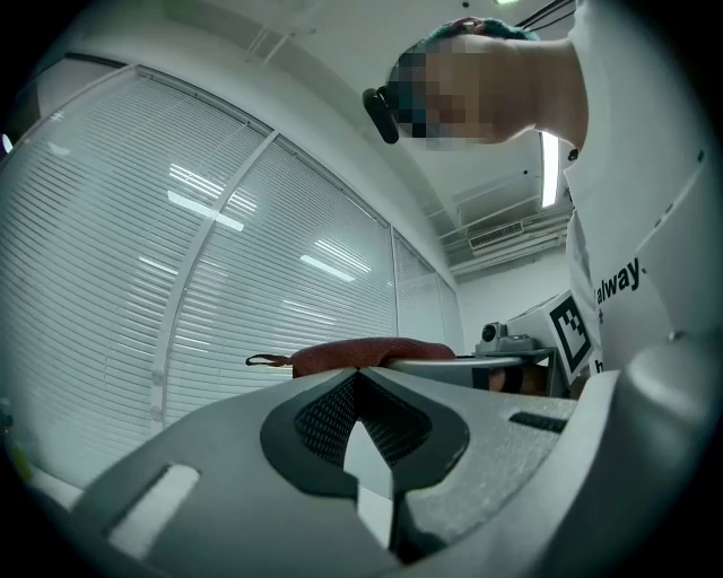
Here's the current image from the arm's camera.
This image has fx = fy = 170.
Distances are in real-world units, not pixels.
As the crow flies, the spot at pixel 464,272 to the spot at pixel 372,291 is 267.3 cm.
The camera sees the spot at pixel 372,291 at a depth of 98.5 cm.
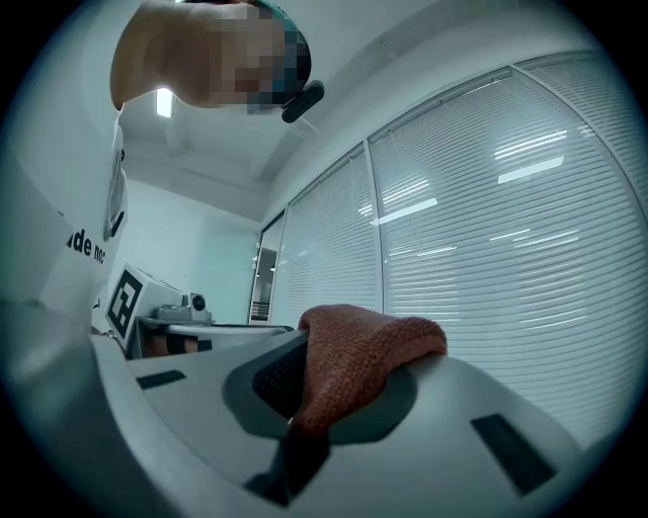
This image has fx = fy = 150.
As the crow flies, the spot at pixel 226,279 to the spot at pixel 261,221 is 101.9 cm.
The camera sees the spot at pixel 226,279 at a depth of 179.4 cm.
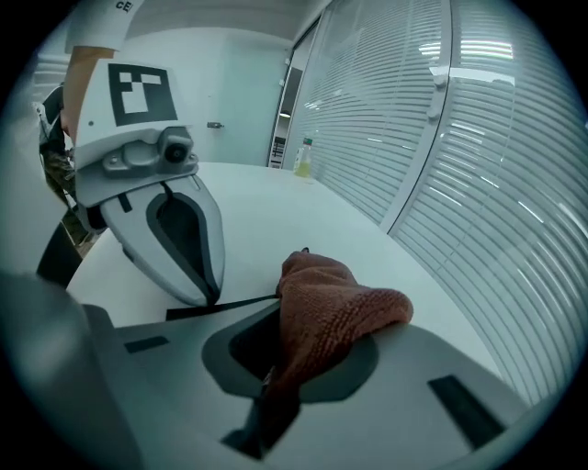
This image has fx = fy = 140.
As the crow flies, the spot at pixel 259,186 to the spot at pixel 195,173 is 29.8 cm.
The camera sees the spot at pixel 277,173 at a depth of 57.8 cm.
